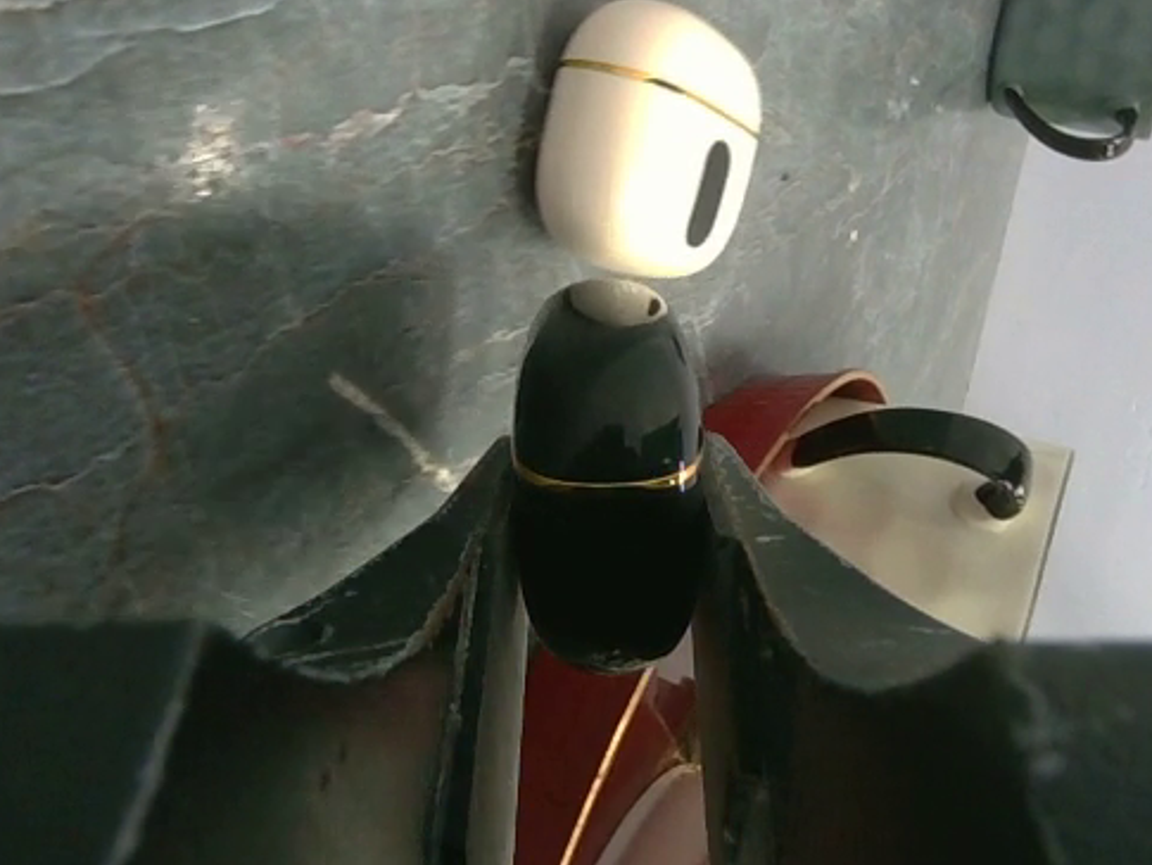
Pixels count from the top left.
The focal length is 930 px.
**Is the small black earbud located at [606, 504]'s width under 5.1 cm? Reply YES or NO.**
YES

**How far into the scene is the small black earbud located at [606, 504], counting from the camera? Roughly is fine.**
It's 11 cm away.

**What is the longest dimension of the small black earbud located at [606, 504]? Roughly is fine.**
About 5 cm, I think.

